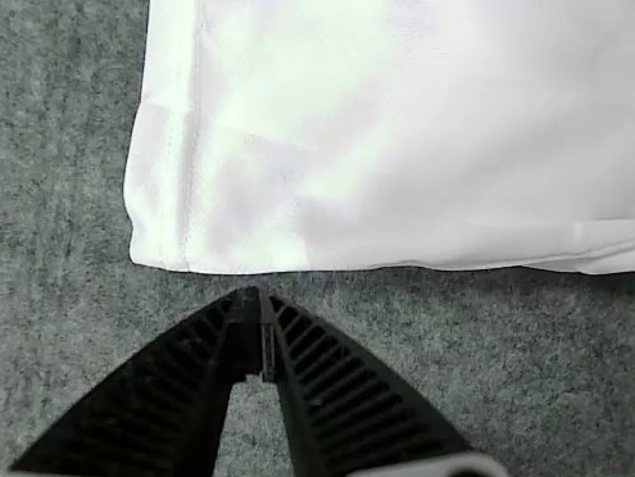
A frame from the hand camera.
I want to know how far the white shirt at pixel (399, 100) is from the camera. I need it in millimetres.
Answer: 170 millimetres
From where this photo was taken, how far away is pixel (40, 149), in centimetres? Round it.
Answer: 19 centimetres
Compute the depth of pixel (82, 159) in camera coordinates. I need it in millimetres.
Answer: 189 millimetres
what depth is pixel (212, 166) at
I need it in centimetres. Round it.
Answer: 17 centimetres
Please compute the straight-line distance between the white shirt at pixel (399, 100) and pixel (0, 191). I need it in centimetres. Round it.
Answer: 13 centimetres
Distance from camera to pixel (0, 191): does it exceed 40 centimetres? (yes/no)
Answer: No
